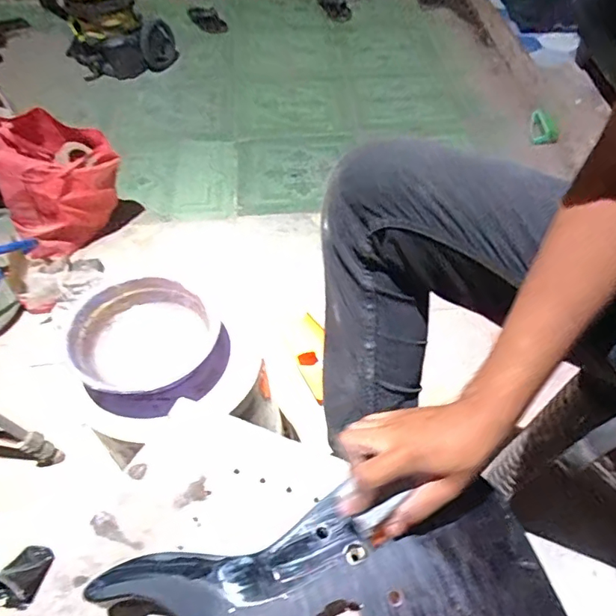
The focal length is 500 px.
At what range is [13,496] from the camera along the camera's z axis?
931mm

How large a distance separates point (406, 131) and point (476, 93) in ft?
1.032

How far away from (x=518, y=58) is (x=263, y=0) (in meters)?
1.089

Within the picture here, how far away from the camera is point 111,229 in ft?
4.548

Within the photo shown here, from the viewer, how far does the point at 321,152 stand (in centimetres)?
163.2

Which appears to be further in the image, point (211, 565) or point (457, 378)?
point (457, 378)

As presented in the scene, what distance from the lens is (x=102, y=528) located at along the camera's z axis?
18.95 inches

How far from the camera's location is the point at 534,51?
1818 mm

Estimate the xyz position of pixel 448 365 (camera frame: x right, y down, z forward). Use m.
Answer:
(0.311, 0.129, 1.074)

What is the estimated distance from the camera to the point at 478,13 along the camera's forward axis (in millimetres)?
2150

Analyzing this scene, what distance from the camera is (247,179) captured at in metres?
1.555

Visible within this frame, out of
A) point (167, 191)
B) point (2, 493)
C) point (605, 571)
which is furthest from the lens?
point (167, 191)

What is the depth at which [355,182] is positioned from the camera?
52.1cm

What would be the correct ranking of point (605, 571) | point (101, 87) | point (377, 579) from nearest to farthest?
point (377, 579) → point (605, 571) → point (101, 87)

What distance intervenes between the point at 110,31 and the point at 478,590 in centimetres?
202.2

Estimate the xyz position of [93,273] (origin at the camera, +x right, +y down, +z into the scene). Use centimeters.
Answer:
(-49.0, -7.1, 120.6)

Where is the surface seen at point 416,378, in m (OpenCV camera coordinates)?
(0.128, 0.084, 0.572)

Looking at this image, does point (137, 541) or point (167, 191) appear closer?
point (137, 541)

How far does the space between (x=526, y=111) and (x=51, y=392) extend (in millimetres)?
1664

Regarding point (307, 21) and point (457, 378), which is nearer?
point (457, 378)

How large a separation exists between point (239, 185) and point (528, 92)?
1.057m

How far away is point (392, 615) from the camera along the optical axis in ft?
1.208

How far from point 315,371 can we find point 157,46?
1.476m
